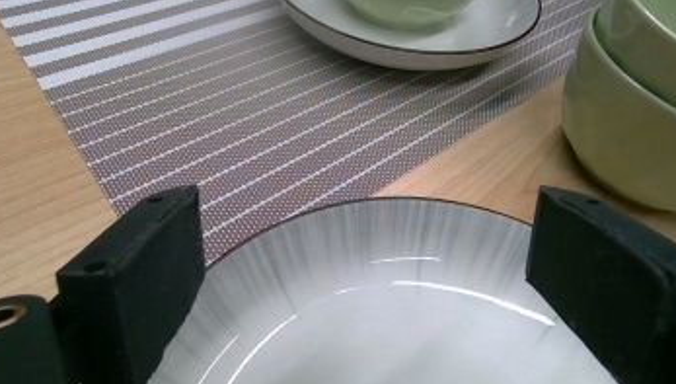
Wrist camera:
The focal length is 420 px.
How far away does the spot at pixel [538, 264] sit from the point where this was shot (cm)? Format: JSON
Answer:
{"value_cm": 9.6}
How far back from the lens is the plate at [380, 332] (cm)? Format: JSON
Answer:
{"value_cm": 15.4}
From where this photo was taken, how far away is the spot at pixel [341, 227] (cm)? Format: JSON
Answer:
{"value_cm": 14.8}
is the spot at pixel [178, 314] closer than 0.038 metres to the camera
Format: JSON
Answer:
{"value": false}
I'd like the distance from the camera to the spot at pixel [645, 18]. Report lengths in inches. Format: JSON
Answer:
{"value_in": 6.3}
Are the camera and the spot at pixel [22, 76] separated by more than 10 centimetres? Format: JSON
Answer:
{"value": true}
